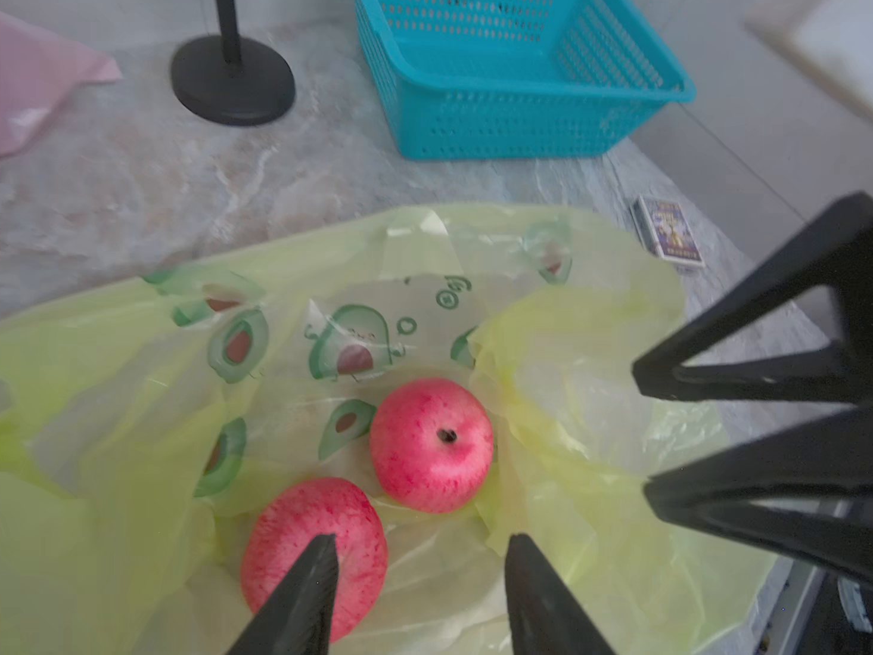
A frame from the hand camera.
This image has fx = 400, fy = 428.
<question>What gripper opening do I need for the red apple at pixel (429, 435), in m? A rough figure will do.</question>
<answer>Probably around 0.07 meters.</answer>
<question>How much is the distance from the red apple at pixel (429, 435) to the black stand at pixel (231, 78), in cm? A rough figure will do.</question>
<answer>Roughly 37 centimeters.</answer>
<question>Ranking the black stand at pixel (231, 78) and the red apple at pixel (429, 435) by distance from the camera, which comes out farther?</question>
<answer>The black stand is further away.</answer>
